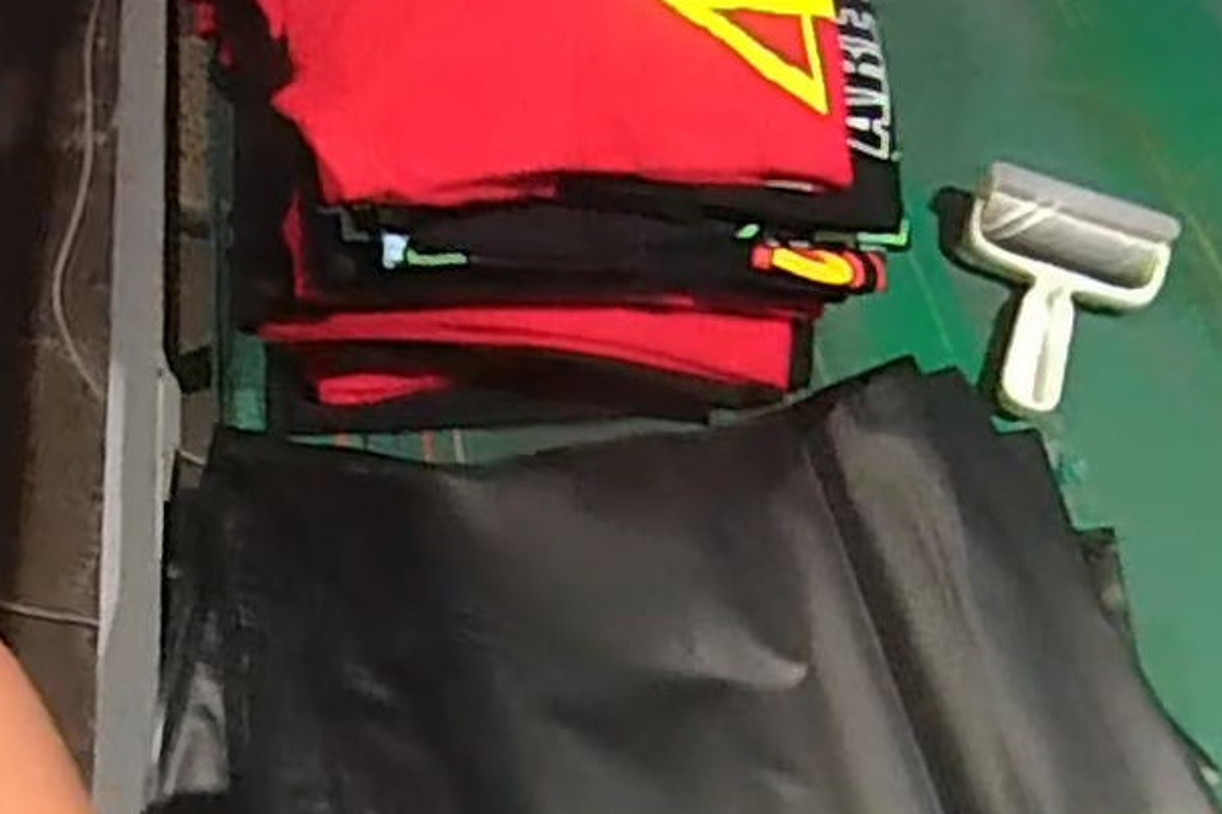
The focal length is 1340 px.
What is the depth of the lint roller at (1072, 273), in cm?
79.7
